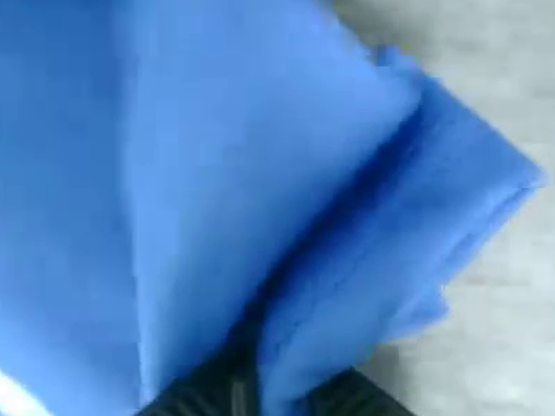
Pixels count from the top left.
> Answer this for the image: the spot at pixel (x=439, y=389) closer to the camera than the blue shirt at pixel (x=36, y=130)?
No
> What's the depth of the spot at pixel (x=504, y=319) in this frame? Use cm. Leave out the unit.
13.6
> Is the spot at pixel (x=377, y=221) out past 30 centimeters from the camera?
No
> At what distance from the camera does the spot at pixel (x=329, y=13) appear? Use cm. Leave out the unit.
11.6
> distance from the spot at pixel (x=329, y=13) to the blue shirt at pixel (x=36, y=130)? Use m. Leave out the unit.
0.058
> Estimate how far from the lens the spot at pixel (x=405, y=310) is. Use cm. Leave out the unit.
11.8
